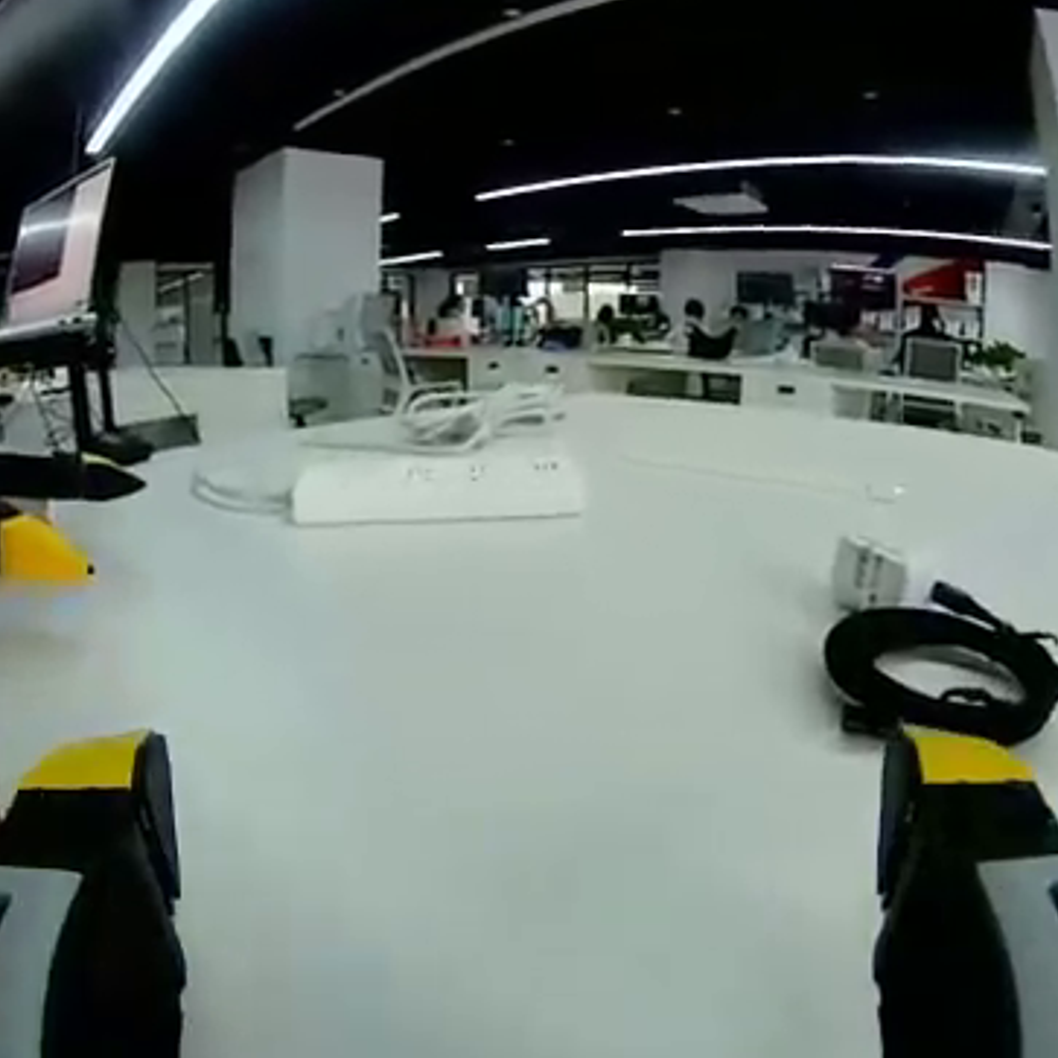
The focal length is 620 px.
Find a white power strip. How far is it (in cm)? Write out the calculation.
Pixel: (502, 482)
Opposite edges: (294, 490), (580, 478)
Size in pixels = sqrt((580 - 294)**2 + (490 - 478)**2) = 286 px
Physical size ~ 19.9 cm
Distance = focal length * physical size / size in pixels = 620 * 19.9 / 286 = 43.1 cm
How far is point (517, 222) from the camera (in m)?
5.40
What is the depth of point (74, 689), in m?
0.19
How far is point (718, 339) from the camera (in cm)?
315.9
